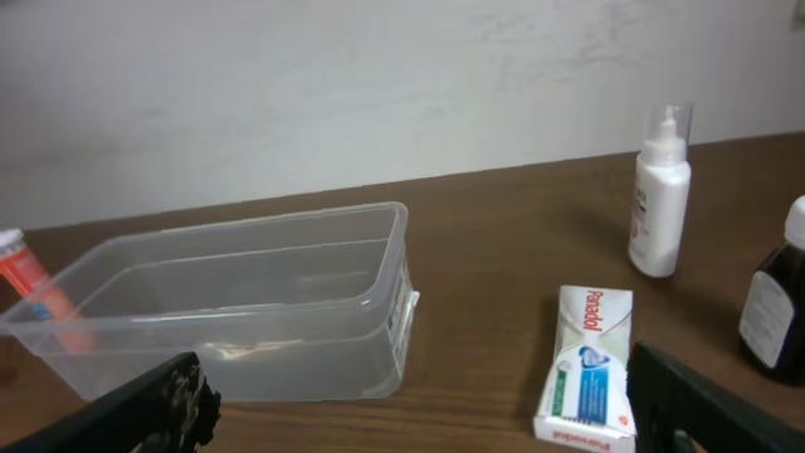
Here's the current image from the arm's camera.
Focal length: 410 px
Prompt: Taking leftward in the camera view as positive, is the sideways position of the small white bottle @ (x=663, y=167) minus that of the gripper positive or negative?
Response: negative

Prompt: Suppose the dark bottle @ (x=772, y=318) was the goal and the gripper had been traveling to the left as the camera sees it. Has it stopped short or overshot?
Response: overshot

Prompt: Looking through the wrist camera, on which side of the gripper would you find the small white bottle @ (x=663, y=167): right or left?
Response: right

